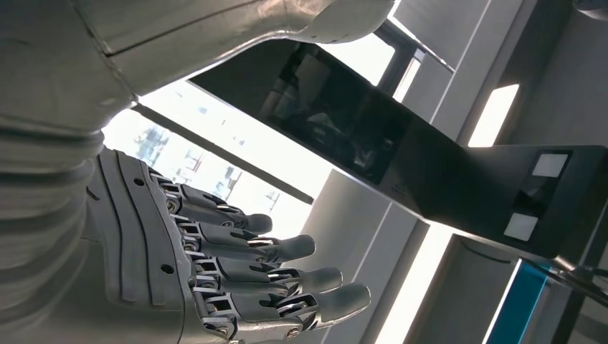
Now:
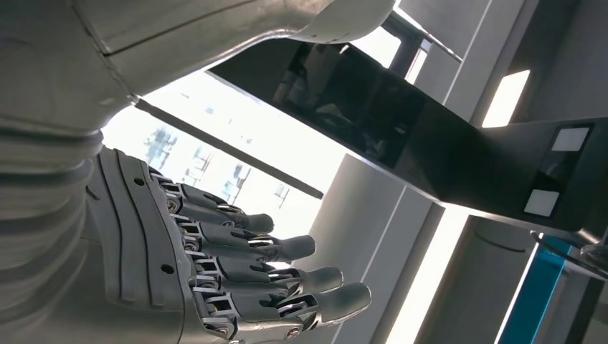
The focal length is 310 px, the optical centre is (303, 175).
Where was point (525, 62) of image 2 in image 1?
[515, 75]
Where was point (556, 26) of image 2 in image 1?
[545, 42]
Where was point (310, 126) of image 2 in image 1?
[296, 141]
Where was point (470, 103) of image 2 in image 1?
[461, 116]
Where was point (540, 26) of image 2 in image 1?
[531, 41]
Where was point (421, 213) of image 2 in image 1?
[411, 221]
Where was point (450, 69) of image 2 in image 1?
[442, 80]
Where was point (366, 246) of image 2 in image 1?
[355, 253]
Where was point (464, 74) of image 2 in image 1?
[456, 85]
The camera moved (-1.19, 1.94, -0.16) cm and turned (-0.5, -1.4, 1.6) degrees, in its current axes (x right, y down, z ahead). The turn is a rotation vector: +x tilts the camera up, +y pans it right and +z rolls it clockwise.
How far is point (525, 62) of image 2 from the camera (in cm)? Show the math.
Match in image 1: (515, 75)
Lens distortion: small
With the camera's turn undone = (515, 75) rotated by (0.5, 1.4, -1.6) degrees = (524, 64)
Parallax in y = 64 - 62 = 2 px, too small to triangulate
Estimated depth ≈ 214.9 cm
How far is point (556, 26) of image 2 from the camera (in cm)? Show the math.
Match in image 1: (545, 42)
Lens distortion: small
With the camera's turn undone = (545, 42) rotated by (0.5, 1.4, -1.6) degrees = (554, 29)
Parallax in y = 29 - 26 = 3 px, too small to triangulate
Estimated depth ≈ 217.9 cm
